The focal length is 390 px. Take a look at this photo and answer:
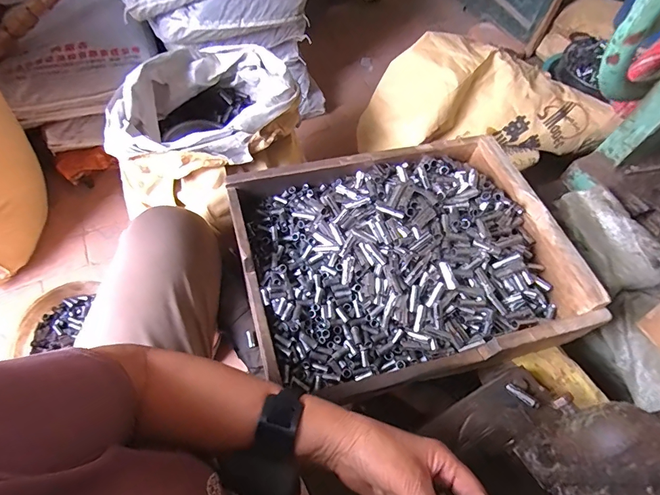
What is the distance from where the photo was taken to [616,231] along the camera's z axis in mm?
645

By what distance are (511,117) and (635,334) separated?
1.638 feet

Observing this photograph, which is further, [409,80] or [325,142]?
[325,142]

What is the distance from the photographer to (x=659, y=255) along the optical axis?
625mm

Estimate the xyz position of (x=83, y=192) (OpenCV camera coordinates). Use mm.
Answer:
(-688, -155, 1023)

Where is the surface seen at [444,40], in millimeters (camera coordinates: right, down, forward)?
(248, -454, 869)

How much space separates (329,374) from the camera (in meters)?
0.508

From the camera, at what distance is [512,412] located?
49.8cm

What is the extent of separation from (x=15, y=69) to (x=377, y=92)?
2.687ft

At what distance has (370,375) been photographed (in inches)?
20.16

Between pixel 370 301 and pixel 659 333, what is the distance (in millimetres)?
411

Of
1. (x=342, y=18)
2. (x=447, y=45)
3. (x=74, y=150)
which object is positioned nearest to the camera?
(x=447, y=45)

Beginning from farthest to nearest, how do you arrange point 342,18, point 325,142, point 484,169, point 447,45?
1. point 342,18
2. point 325,142
3. point 447,45
4. point 484,169

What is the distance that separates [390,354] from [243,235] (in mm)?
264

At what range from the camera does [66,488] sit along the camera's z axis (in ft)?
0.696

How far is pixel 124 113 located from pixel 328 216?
0.402 metres

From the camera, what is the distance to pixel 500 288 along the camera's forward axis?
0.566m

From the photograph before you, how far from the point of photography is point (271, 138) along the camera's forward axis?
665mm

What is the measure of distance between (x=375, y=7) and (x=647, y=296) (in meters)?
1.638

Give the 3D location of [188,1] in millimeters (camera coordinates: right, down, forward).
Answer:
(-341, -592, 904)

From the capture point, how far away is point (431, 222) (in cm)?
56.9

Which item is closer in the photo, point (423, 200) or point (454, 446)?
point (454, 446)

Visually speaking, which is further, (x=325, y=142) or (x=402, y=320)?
(x=325, y=142)
